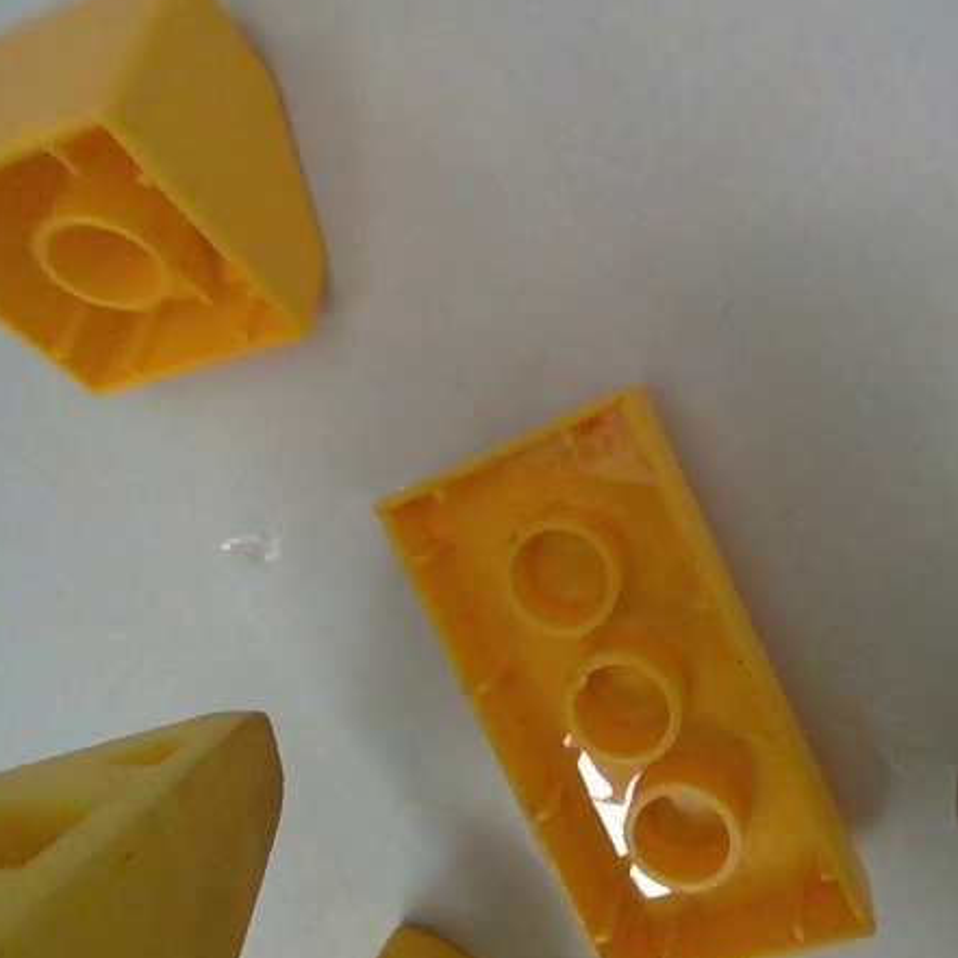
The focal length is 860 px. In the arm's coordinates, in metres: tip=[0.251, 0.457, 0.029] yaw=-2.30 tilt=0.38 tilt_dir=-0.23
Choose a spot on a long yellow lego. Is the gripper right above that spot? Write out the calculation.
Long yellow lego: at (624, 702)
Where the gripper would land: (621, 754)
Gap right in the picture ≈ 0.000 m
Gap up in the picture ≈ 0.005 m
Picture right, in the arm's axes = (cos(yaw), sin(yaw)) = (cos(-2.30), sin(-2.30)) = (-0.666, -0.746)
Picture up, in the arm's axes = (-sin(yaw), cos(yaw)) = (0.746, -0.666)
Move = gap right * picture right + gap up * picture up = 0.000 * (-0.666, -0.746) + 0.005 * (0.746, -0.666) = (0.004, -0.003) m
New position = tip + move = (0.251, 0.457) + (0.004, -0.003) = (0.255, 0.454) m
Distance to move = sqrt(0.004^2 + (-0.003)^2) = 0.005 m
Lined up (within 0.02 m)? 0.005 < 0.02, so yes
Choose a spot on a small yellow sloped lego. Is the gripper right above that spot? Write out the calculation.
Small yellow sloped lego: at (124, 181)
Where the gripper would land: (621, 754)
Gap right in the picture ≈ -0.049 m
Gap up in the picture ≈ 0.061 m
Picture right, in the arm's axes = (cos(yaw), sin(yaw)) = (cos(-2.30), sin(-2.30)) = (-0.666, -0.746)
Picture up, in the arm's axes = (-sin(yaw), cos(yaw)) = (0.746, -0.666)
Move = gap right * picture right + gap up * picture up = -0.049 * (-0.666, -0.746) + 0.061 * (0.746, -0.666) = (0.078, -0.004) m
New position = tip + move = (0.251, 0.457) + (0.078, -0.004) = (0.329, 0.453) m
Distance to move = sqrt(0.078^2 + (-0.004)^2) = 0.078 m
Lined up (within 0.02 m)? 0.078 >= 0.02, so no
